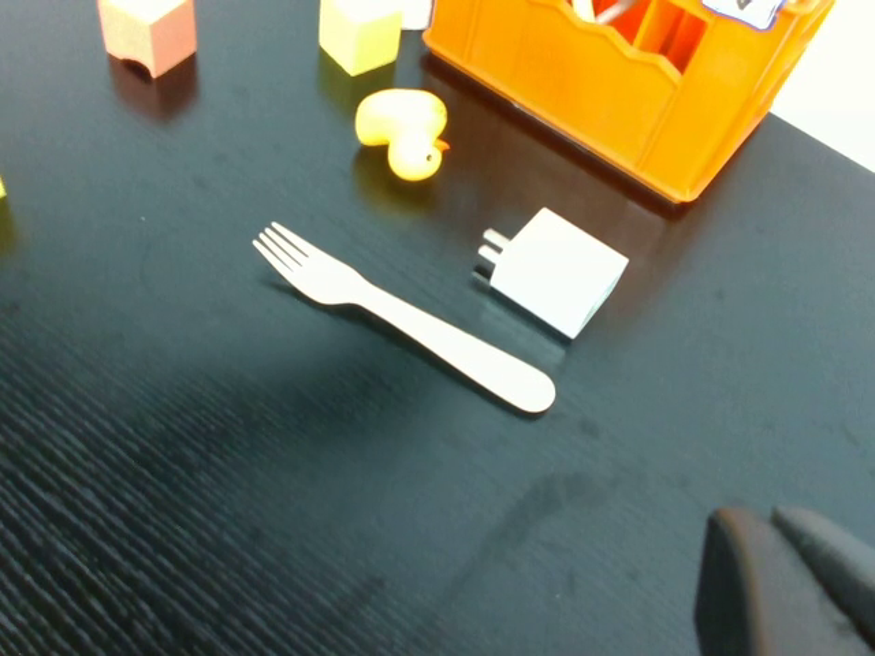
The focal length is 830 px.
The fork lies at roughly 409 mm from the camera.
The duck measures 46 mm across.
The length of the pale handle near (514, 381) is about 105 mm.
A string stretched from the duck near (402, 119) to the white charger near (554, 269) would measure 120 mm.
